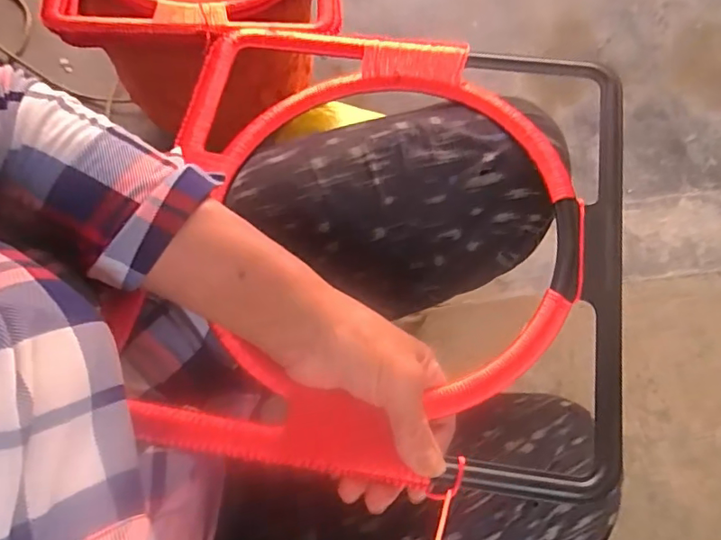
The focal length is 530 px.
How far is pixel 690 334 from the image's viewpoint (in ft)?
2.574

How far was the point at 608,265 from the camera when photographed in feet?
1.166

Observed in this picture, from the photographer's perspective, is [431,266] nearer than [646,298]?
Yes

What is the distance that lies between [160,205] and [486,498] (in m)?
0.283

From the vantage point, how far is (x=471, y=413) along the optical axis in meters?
0.416

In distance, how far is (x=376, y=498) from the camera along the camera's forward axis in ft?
1.007

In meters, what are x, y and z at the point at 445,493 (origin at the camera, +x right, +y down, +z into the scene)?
(0.050, 0.132, 0.308)

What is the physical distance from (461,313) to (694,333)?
36.2 centimetres

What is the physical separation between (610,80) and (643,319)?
0.509 metres

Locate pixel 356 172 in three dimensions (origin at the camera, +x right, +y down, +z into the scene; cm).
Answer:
(-0.2, -7.1, 38.3)

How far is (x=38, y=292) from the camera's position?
25.8 cm

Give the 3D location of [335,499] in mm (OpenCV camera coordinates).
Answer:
(-16, 152, 350)

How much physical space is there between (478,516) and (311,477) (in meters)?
0.116

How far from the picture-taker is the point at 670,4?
41.96 inches

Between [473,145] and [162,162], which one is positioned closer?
[162,162]

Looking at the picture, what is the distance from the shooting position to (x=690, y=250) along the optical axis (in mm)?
853

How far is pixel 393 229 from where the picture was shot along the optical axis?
393mm

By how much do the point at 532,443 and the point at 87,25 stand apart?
2.142ft

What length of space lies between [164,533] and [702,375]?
0.784 m

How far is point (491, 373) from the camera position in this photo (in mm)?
333

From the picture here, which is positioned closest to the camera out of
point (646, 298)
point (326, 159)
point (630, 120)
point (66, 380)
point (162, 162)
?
point (66, 380)

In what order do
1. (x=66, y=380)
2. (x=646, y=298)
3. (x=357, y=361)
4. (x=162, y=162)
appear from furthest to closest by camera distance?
(x=646, y=298) → (x=162, y=162) → (x=357, y=361) → (x=66, y=380)

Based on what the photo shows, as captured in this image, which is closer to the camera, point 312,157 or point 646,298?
point 312,157
